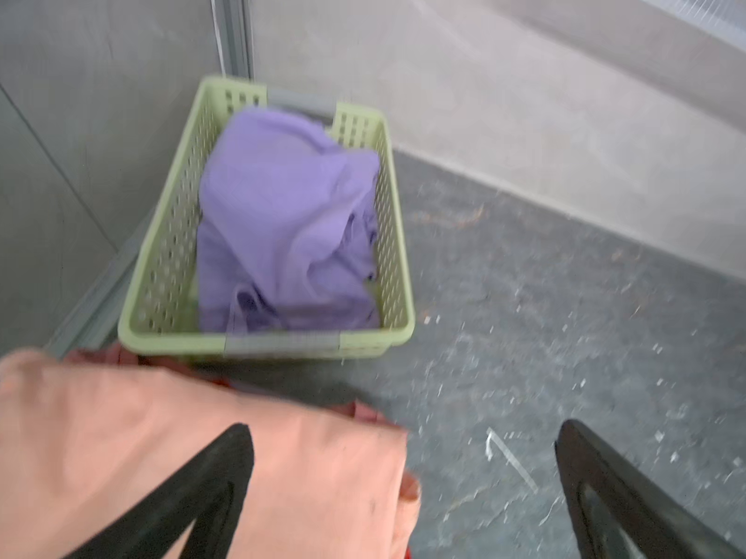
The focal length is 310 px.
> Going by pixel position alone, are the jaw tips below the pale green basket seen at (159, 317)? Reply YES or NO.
YES.
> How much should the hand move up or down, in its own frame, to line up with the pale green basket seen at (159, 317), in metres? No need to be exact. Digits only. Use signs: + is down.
0.06
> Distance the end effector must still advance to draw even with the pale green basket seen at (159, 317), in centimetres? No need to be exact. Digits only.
15
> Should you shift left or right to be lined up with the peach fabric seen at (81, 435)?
left
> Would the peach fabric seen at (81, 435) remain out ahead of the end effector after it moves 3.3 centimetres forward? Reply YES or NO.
YES.
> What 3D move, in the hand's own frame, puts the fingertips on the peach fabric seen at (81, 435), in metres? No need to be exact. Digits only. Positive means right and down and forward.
-0.18, 0.07, 0.06
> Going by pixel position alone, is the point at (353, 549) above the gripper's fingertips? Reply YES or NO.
NO.
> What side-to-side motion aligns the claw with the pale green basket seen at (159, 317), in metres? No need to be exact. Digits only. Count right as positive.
-0.19
